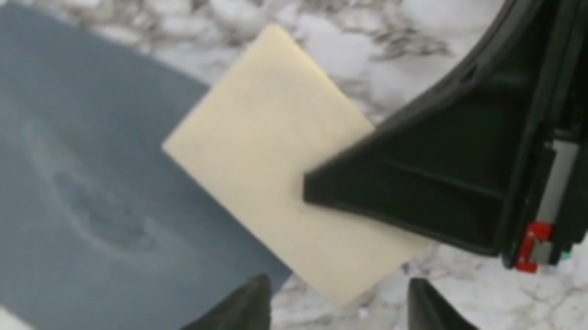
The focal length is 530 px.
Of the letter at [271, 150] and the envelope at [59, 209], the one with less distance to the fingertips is the letter.
